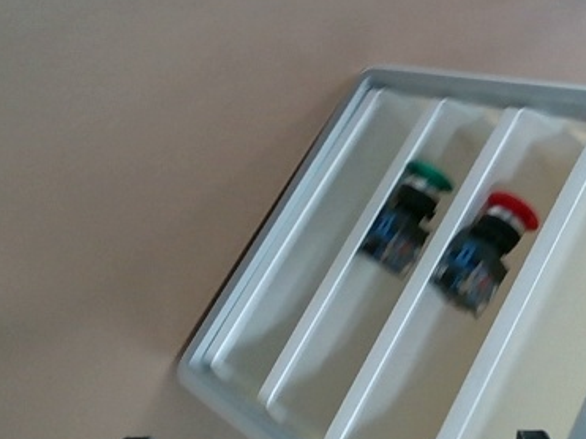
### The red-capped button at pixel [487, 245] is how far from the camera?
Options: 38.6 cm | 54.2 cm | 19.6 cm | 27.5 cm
38.6 cm

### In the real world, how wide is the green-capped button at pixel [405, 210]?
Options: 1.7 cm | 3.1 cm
3.1 cm

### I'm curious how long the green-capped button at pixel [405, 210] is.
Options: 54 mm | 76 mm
76 mm

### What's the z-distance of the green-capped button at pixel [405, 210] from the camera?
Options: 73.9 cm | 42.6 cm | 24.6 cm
42.6 cm

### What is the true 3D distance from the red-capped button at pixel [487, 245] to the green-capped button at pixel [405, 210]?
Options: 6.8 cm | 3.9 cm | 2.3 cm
6.8 cm

